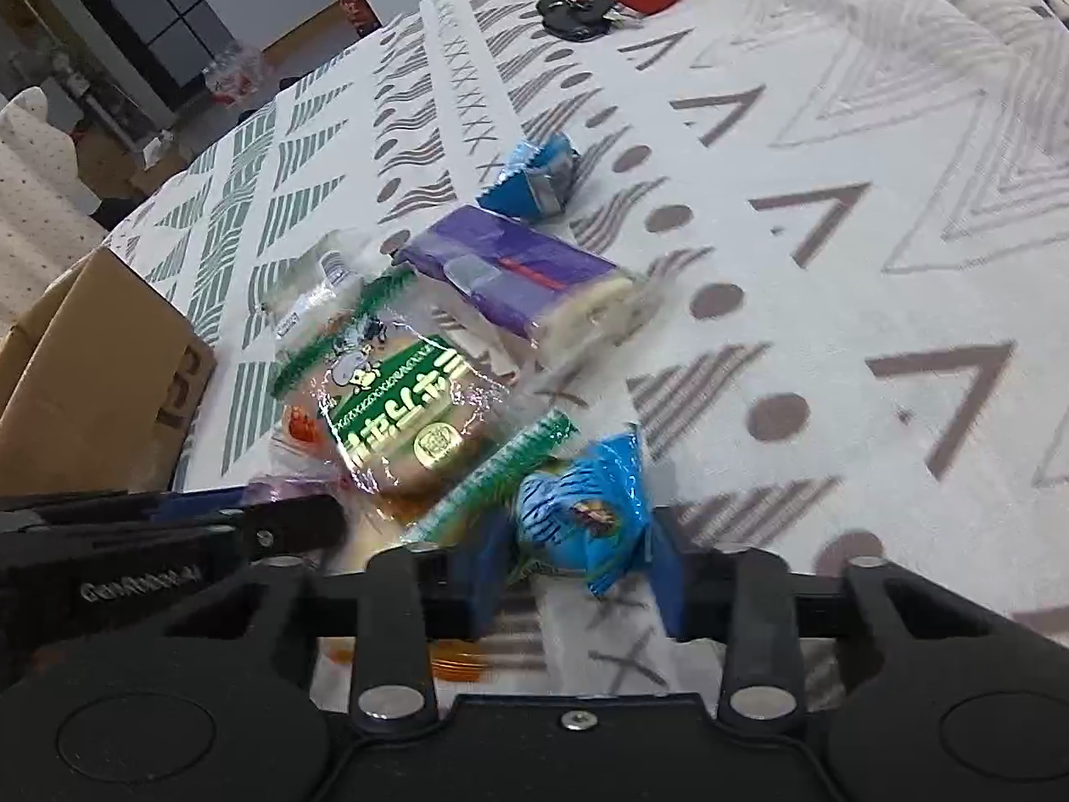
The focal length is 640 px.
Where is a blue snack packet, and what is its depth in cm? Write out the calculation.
Position in the image: (582, 518)
Edge pixels: (574, 460), (592, 593)
Apparent span = sqrt((592 - 574)**2 + (593 - 460)**2) = 134 px
Actual span ~ 3.1 cm
Distance from the camera = focal length * actual span / apparent span = 640 * 3.1 / 134 = 14.8 cm
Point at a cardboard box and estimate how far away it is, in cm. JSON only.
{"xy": [92, 392], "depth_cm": 23.8}
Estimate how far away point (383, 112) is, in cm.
40.8
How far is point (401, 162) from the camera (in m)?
0.356
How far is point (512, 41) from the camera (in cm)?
39.8
